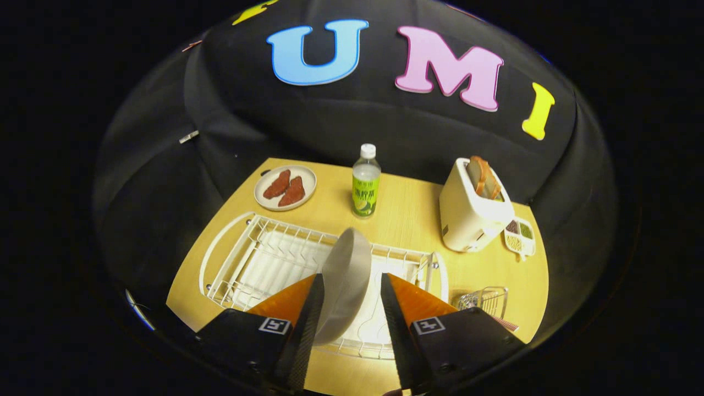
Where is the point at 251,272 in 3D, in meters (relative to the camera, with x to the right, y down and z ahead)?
(-0.238, 0.175, 0.332)

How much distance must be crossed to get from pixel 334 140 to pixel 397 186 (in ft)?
0.952

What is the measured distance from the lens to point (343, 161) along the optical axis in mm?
674

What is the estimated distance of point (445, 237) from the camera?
39.4 cm

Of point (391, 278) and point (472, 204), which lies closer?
point (391, 278)

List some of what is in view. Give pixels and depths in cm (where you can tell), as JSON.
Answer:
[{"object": "dish rack", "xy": [258, 258], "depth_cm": 35.8}, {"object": "tilted plate", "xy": [346, 275]}]

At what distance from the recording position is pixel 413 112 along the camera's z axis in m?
0.471

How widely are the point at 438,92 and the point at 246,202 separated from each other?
716 mm

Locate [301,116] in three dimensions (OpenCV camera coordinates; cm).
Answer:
(-19.4, -35.8, 54.5)

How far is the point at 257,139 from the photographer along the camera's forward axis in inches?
25.95

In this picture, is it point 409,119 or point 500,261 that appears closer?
point 500,261

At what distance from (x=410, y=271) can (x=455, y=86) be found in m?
0.598

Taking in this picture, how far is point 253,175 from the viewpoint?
0.602 meters

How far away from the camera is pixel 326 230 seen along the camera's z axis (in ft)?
1.432

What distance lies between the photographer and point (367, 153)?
13.03 inches

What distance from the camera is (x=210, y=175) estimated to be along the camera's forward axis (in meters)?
0.671

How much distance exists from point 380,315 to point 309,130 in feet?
2.191

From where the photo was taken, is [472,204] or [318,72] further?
[318,72]
